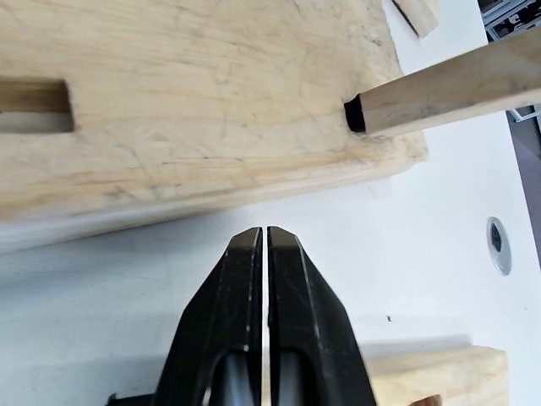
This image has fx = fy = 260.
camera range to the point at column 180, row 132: 0.079 meters
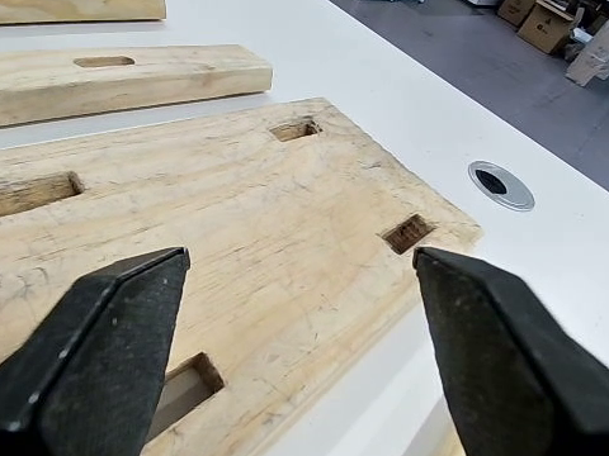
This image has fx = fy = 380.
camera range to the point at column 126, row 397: 0.069 meters
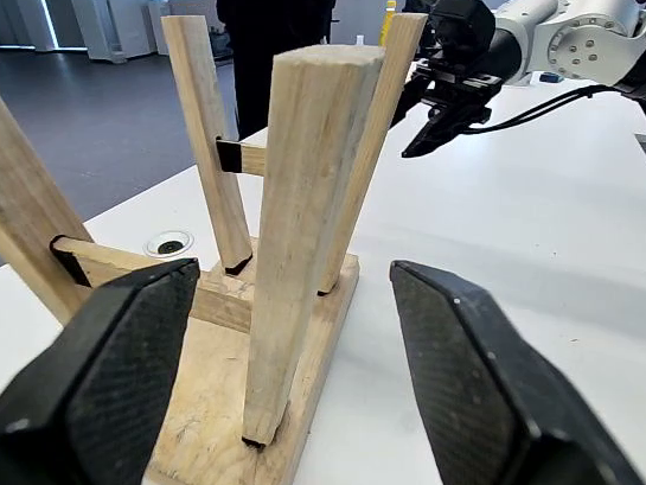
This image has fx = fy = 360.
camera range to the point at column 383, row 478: 0.223 meters
